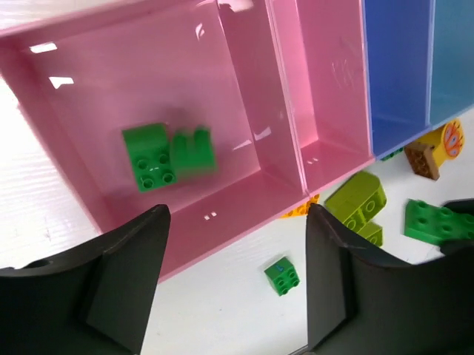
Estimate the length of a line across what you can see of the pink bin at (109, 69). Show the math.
Actual size ~ 22.4 cm
Edges: (54, 162), (365, 86)
Size in the image = sqrt((365 - 54)**2 + (162 - 86)**2) = 320 px
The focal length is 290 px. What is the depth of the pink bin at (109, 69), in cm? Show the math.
Depth = focal length * actual size / size in the image = 290 * 22.4 / 320 = 20.3 cm
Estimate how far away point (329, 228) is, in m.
0.112
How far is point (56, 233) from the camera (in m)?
0.234
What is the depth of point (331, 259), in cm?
9.8
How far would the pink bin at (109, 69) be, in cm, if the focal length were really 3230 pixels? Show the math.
Depth = focal length * actual size / size in the image = 3230 * 22.4 / 320 = 226.1 cm
